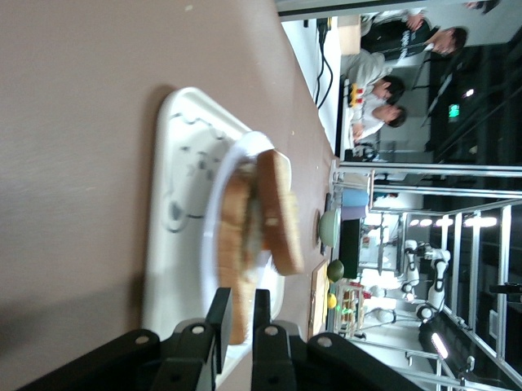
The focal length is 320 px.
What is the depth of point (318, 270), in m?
1.054
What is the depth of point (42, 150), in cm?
14.6
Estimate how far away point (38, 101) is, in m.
0.143
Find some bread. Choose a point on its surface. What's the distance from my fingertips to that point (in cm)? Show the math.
Where the fingertips would meet: pixel (243, 318), depth: about 16.4 cm
Bread: pixel (278, 201), depth: about 25.0 cm
Ahead = object depth - fingertip depth = 25.0 - 16.4 = 8.6 cm
Right of the fingertips: about 2.2 cm
Down from the fingertips: about -6.0 cm
Distance = sqrt(ahead^2 + right^2 + down^2) = sqrt(8.6^2 + 2.2^2 + (-6.0)^2) = 10.7 cm
